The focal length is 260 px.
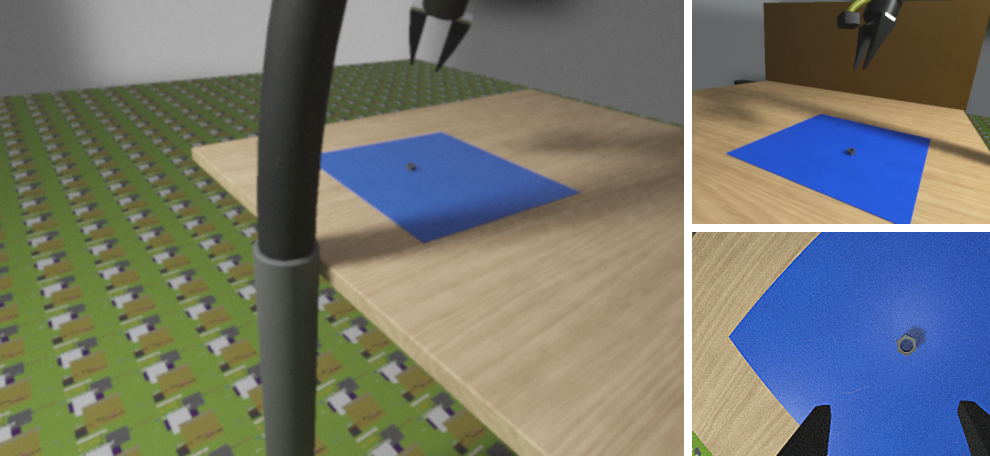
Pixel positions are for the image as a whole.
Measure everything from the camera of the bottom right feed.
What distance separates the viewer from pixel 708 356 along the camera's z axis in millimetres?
340

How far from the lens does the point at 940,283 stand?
0.827 feet

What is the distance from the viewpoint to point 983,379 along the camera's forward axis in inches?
9.82

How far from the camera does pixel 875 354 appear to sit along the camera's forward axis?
27.7 cm

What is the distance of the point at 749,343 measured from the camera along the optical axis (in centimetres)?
31.7

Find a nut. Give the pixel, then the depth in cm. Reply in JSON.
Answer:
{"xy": [903, 351], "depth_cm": 25.9}

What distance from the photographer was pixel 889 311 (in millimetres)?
269

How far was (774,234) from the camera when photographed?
0.297 metres
